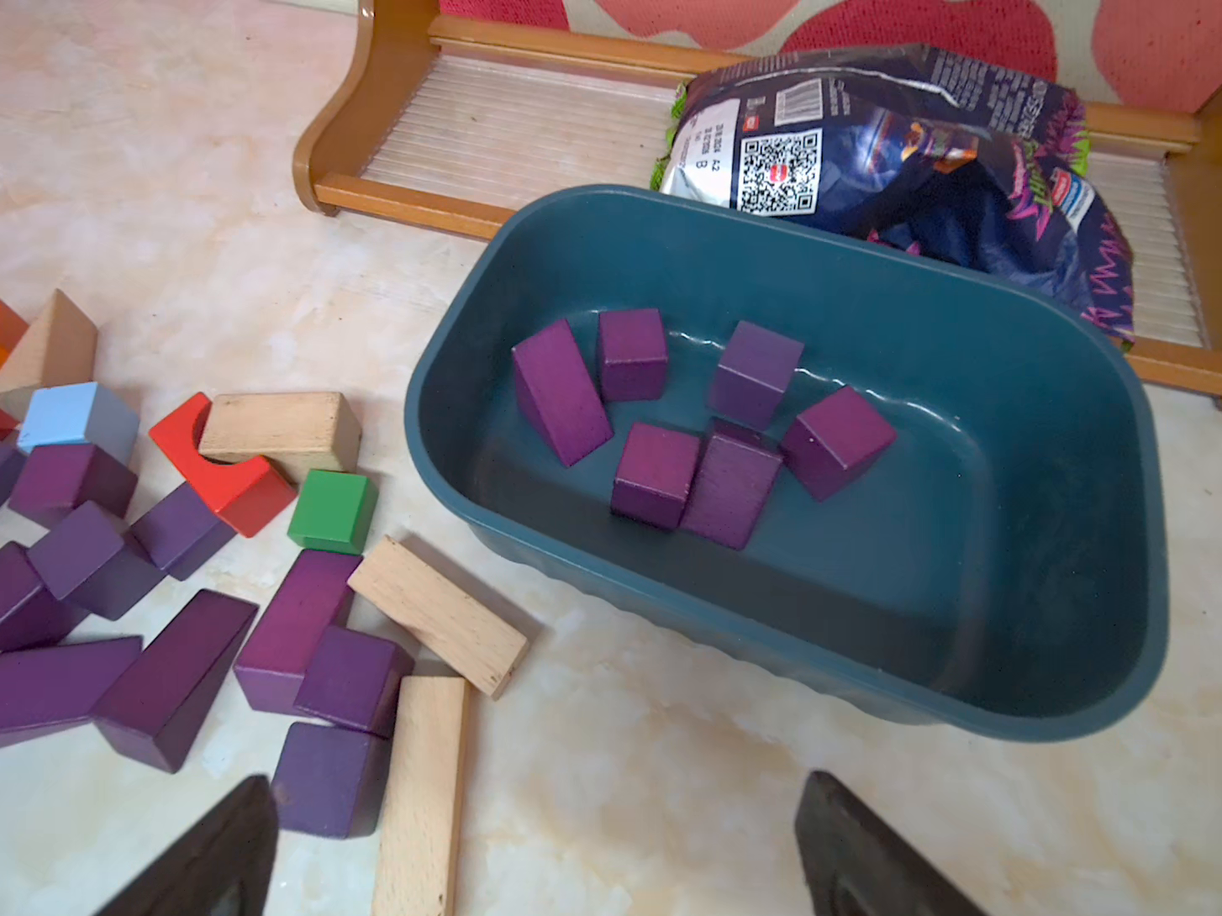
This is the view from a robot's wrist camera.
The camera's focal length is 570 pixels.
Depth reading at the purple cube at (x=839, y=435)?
About 23.2 cm from the camera.
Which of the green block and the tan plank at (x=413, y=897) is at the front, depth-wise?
Looks like the tan plank.
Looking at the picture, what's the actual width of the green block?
It measures about 3.3 cm.
